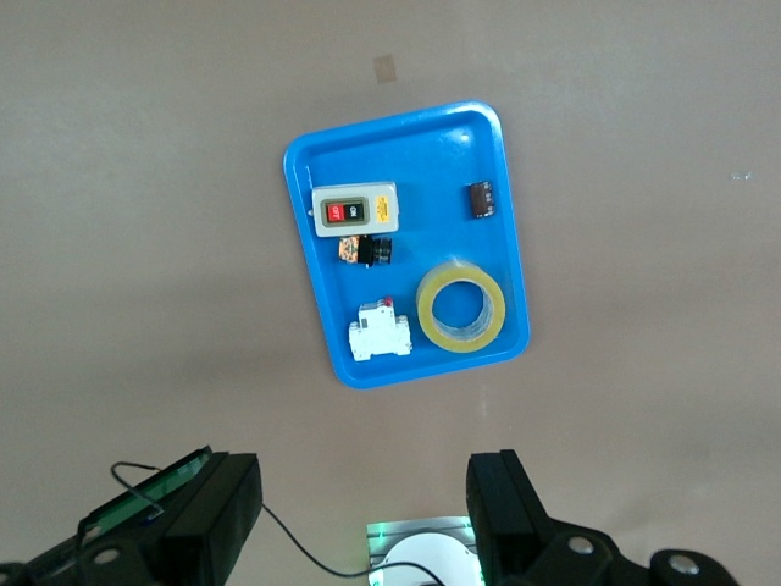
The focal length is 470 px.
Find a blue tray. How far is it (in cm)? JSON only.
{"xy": [441, 149], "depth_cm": 58.6}
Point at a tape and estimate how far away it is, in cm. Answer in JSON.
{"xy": [470, 338], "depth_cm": 60.5}
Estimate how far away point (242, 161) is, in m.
0.58
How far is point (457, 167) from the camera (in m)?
0.59
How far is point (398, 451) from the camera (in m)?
0.69
